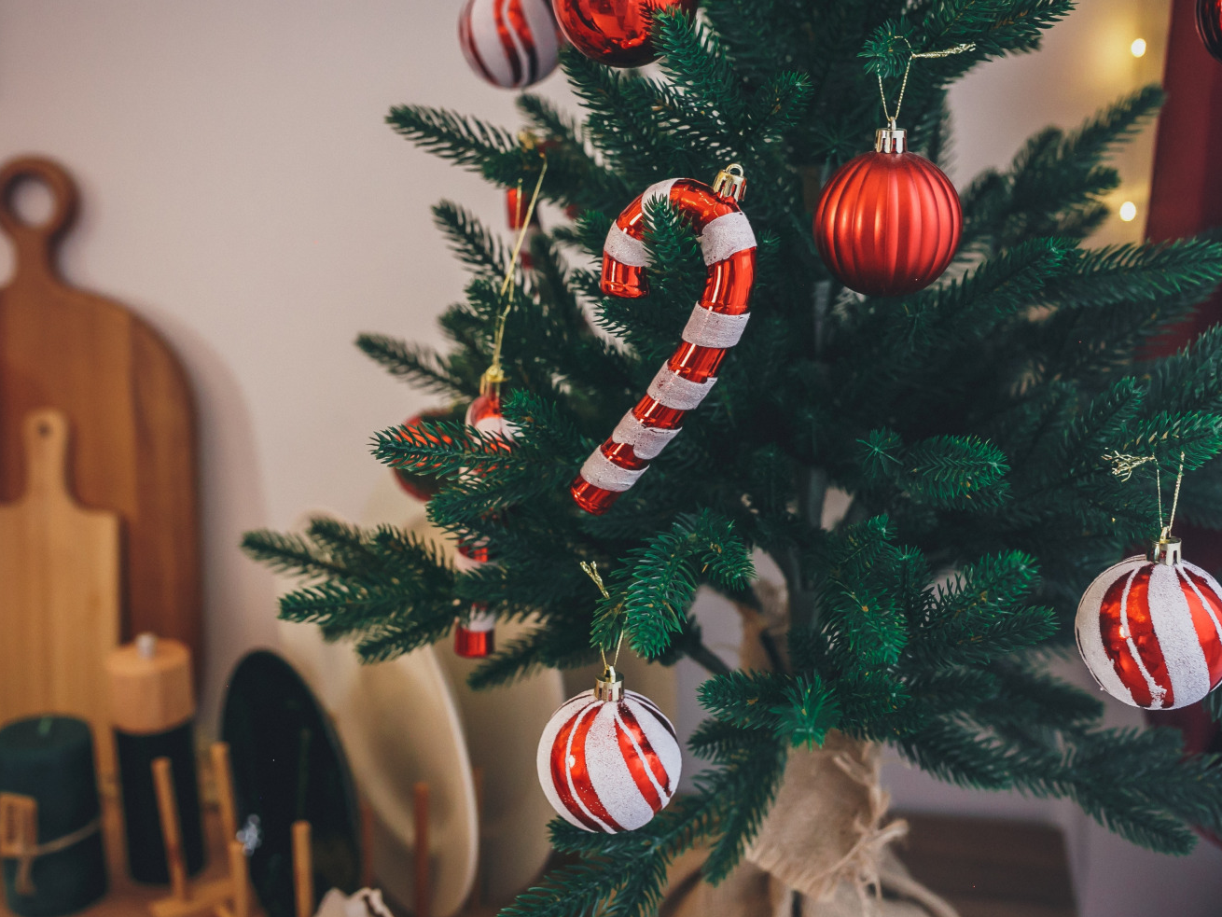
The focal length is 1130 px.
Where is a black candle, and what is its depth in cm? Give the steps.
Position in the image: (59, 815)
Edges: (39, 717), (56, 915)
Size in the image = √((56 - 39)² + (915 - 717)²) = 199 px
Real size ≈ 12.5 cm
Distance from the camera = focal length × real size / size in the image = 1130 × 12.5 / 199 = 71.0 cm
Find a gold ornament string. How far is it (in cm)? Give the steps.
Position in the image: (508, 282)
Edges: (487, 391), (535, 143)
Size in the image = √((535 - 487)² + (391 - 143)²) = 253 px
Real size ≈ 10.9 cm
Distance from the camera = focal length × real size / size in the image = 1130 × 10.9 / 253 = 48.7 cm
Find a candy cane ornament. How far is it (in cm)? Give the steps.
Position in the image: (697, 333)
Edges: (604, 511), (728, 167)
Size in the image = √((728 - 604)² + (511 - 167)²) = 366 px
Real size ≈ 12.9 cm
Distance from the camera = focal length × real size / size in the image = 1130 × 12.9 / 366 = 39.8 cm
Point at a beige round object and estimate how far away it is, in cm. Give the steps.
Position in the image: (397, 742)
Edges: (334, 511), (446, 916)
Size in the image = √((446 - 334)² + (916 - 511)²) = 420 px
Real size ≈ 26.4 cm
Distance from the camera = focal length × real size / size in the image = 1130 × 26.4 / 420 = 71.0 cm
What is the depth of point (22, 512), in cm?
87.0
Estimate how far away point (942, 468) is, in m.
0.400
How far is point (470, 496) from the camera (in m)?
0.432
